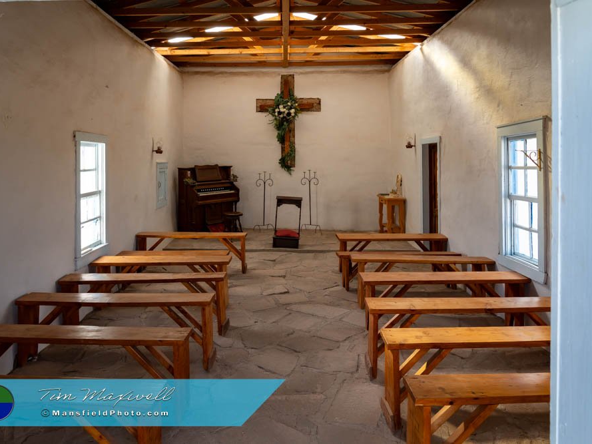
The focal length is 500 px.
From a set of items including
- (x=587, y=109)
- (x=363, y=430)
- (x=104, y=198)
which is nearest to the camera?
(x=587, y=109)

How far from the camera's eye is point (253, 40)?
851 cm

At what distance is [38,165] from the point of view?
425 centimetres

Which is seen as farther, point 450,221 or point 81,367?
point 450,221

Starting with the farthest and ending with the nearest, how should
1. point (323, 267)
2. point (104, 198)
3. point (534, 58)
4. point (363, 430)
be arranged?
1. point (323, 267)
2. point (104, 198)
3. point (534, 58)
4. point (363, 430)

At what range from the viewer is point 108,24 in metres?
6.03

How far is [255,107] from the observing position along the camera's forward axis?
10.5 m

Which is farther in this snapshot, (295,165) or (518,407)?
(295,165)

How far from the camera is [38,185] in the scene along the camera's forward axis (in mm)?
4245

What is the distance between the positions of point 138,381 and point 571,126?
2.35m

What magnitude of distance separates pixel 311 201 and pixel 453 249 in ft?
14.5

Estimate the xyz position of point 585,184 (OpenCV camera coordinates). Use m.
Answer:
(0.60, -0.08, 1.05)

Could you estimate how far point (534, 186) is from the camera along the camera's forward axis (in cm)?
472

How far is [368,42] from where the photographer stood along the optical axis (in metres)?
8.37

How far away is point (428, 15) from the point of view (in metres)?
6.80

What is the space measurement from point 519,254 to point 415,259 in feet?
3.40

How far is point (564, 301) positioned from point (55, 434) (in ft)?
9.25

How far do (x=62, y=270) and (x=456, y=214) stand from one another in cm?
467

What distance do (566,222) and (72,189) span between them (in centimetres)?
474

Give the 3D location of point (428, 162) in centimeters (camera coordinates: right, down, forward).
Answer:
(211, -94, 803)

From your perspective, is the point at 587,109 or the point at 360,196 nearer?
the point at 587,109

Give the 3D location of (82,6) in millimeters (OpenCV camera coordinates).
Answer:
(-2252, -2273, 5272)

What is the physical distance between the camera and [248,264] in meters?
7.43
